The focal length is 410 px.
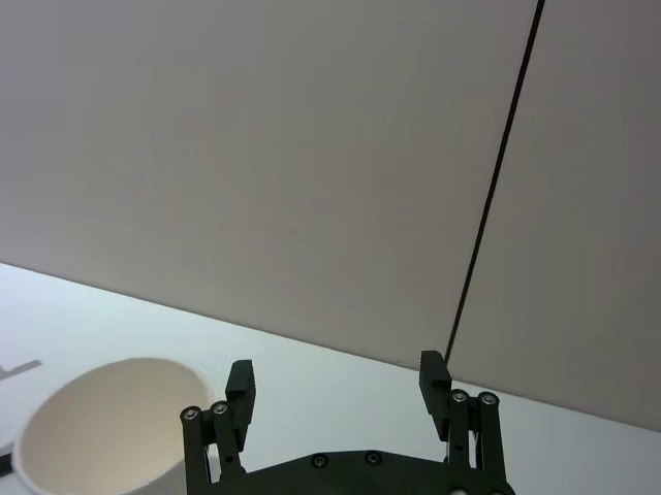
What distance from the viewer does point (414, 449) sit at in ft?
1.16

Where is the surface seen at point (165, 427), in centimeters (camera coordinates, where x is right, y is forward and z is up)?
(-10.0, 24.8, -11.1)

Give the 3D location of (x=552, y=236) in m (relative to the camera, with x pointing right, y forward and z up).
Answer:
(0.178, 0.321, 0.009)

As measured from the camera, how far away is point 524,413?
0.38 metres

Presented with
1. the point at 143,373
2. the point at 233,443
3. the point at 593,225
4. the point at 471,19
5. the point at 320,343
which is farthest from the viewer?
the point at 320,343

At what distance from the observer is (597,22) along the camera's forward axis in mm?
253

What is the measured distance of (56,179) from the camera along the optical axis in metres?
0.45

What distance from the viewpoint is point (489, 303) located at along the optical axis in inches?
14.38

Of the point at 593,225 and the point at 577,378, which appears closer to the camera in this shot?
the point at 593,225

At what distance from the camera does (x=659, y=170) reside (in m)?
0.28

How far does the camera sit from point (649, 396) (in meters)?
0.36

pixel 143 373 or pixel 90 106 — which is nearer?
pixel 143 373

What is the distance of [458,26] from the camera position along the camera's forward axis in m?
0.28

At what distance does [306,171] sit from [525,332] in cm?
24.6

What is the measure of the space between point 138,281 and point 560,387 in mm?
473

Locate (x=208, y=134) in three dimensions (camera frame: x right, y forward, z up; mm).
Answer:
(-111, 374, 105)

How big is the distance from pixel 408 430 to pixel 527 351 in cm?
13.2

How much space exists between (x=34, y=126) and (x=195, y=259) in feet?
0.72

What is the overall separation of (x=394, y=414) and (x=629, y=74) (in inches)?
12.68

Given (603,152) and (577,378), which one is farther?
(577,378)

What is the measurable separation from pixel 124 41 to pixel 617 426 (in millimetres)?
571

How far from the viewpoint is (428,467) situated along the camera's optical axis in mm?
103

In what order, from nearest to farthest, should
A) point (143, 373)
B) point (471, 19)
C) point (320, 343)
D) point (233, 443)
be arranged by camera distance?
point (233, 443), point (143, 373), point (471, 19), point (320, 343)
